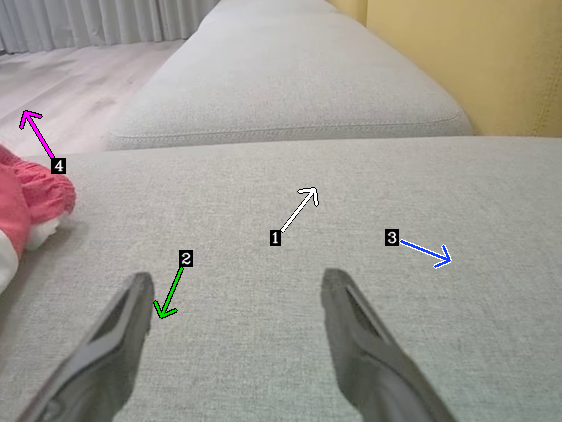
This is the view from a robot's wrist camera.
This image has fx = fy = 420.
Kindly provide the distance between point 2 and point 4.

214.7 cm

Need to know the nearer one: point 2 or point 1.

Point 2

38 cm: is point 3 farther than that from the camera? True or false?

False

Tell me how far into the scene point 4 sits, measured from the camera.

192.7 cm

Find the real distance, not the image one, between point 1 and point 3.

11.2 cm

